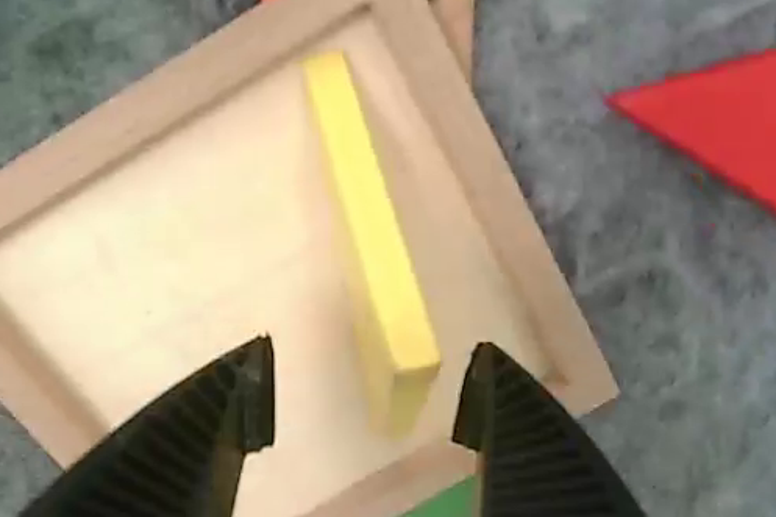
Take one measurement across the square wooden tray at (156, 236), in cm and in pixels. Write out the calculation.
Actual size ≈ 12.7 cm
Opposite edges: (35, 435), (504, 161)
Apparent size = √((504 - 35)² + (435 - 161)²) = 543 px
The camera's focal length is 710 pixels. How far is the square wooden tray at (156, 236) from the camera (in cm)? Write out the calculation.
Depth = focal length × actual size / apparent size = 710 × 12.7 / 543 = 16.6 cm
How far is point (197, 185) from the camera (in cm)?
15.8
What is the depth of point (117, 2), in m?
0.150
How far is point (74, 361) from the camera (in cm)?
16.7
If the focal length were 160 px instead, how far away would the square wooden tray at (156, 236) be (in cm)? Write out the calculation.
Depth = focal length × actual size / apparent size = 160 × 12.7 / 543 = 3.7 cm
